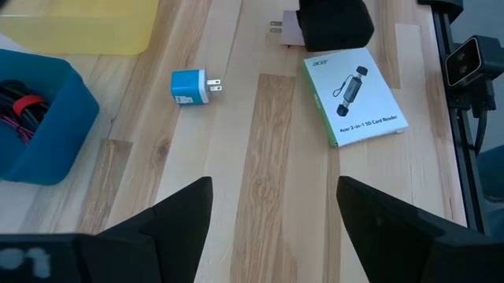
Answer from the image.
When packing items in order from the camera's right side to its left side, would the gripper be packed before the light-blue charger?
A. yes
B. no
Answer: A
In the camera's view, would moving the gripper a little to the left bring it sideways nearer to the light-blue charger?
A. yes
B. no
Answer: A
